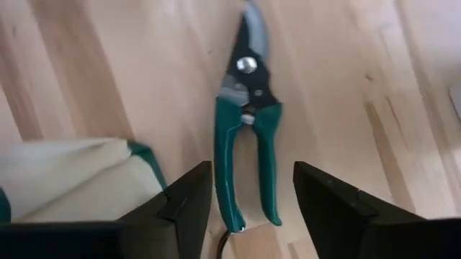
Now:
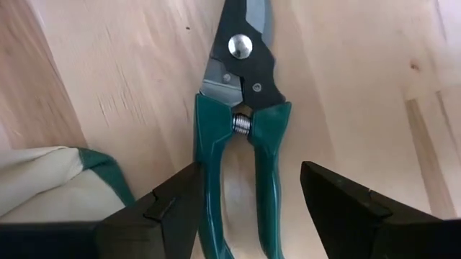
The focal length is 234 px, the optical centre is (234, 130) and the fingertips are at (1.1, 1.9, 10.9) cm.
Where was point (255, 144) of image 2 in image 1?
[257, 132]
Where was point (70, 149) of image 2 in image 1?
[120, 140]
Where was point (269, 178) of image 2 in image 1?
[267, 158]
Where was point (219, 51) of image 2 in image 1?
[232, 68]
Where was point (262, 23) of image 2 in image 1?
[261, 48]
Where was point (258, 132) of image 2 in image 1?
[260, 124]
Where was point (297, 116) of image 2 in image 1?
[288, 113]
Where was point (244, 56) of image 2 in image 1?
[250, 71]
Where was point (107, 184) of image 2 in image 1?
[149, 164]
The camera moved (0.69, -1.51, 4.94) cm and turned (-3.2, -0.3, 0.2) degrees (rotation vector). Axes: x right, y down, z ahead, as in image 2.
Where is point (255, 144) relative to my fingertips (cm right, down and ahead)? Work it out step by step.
In image 1: (257, 132)
Lens distortion: small
With the camera's turn undone = (257, 132) rotated by (3.2, 0.3, -0.2) degrees = (258, 119)
Parallax in y = 119 − 144 = -25 px
Pixels from centre = 119 − 130 = -11 px
Depth = (focal length × move down − pixels from centre × move ahead) / parallax = (234 × (-1.51) − (-11) × 4.94) / (-25) = (-353.34 − (-54.34)) / (-25) = -299 / (-25) = 12.0 cm
Right of the camera = (x − centre x) × depth / focal length = (255 − 234) × 12.0 / 234 = 1.1 cm
Down from the camera = (y − centre y) × depth / focal length = (144 − 130) × 12.0 / 234 = 0.7 cm
Offset = (right, down, depth) − fingertips = (1.1, 0.7, 12.0) − (1.1, 1.9, 10.9) = (0.0, -1.2, 1.1) cm
Between the fingers? maybe
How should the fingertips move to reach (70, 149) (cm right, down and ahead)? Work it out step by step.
In image 1: (120, 140)
Lens distortion: small
With the camera's turn undone = (120, 140) rotated by (3.2, 0.3, -0.2) degrees = (122, 127)
Parallax in x = 122 − 70 = 52 px
Pixels from centre = 122 − 234 = -112 px
Depth = (focal length × move right − pixels from centre × move ahead) / parallax = (234 × 0.69 − (-112) × 4.94) / 52 = (161.46 − (-553.28)) / 52 = 714.74 / 52 = 13.7 cm
Right of the camera = (x − centre x) × depth / focal length = (70 − 234) × 13.7 / 234 = -9.6 cm
Down from the camera = (y − centre y) × depth / focal length = (149 − 130) × 13.7 / 234 = 1.1 cm
Offset = (right, down, depth) − fingertips = (-9.6, 1.1, 13.7) − (1.1, 1.9, 10.9) = (-10.7, -0.8, 2.8) cm
Between the fingers? no
